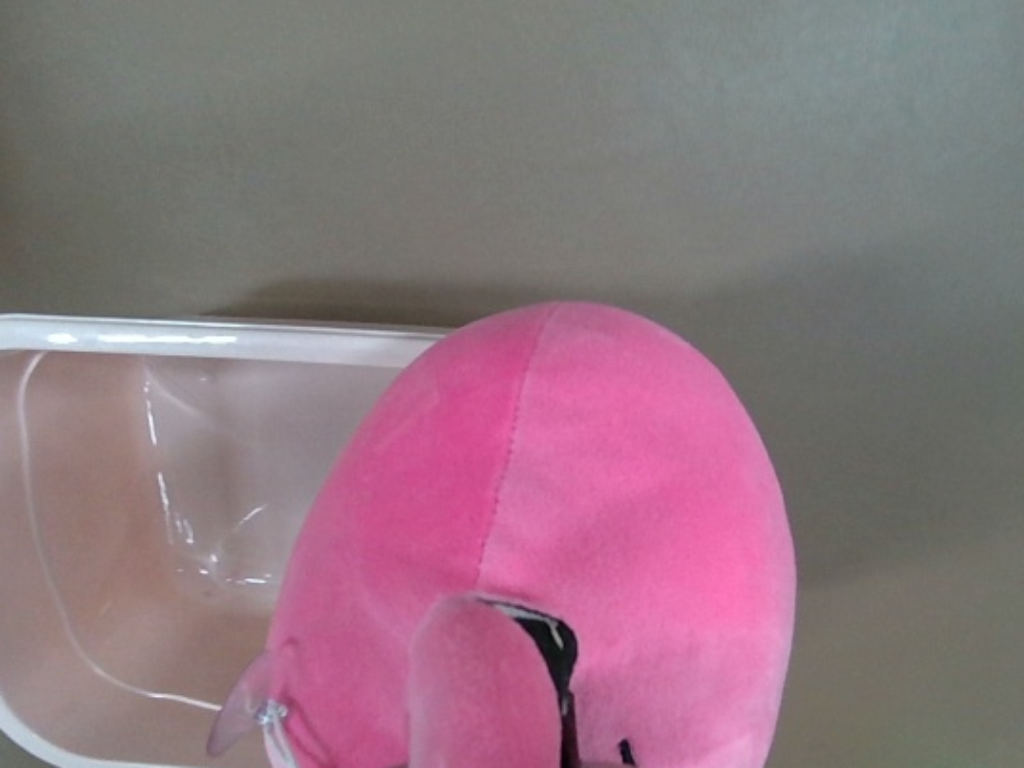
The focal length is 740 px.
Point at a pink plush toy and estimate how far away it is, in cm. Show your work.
Position in the image: (558, 465)
Edge pixels: (269, 738), (772, 470)
Apparent size = √((772 − 269)² + (738 − 470)²) = 570 px
True size ≈ 13.9 cm
Depth = focal length × true size / apparent size = 740 × 13.9 / 570 = 18.0 cm
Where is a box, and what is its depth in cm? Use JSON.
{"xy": [138, 461], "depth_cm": 45.5}
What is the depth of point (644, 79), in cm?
38.2
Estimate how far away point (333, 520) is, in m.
0.17
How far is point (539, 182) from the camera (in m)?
0.40
